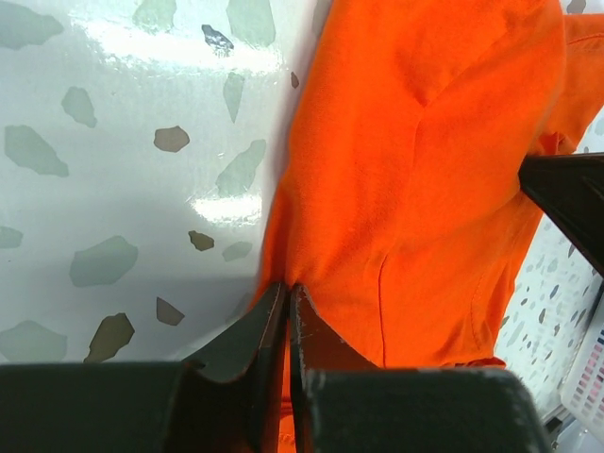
In camera coordinates, the surface at column 80, row 234 has a depth of 0.10 meters.
The segment joining the surface at column 305, row 282 and the speckled counter near column 112, row 188 has a length of 0.08 meters.
Taking depth into account, the surface at column 80, row 234 and the surface at column 502, row 132 are 0.18 meters apart.
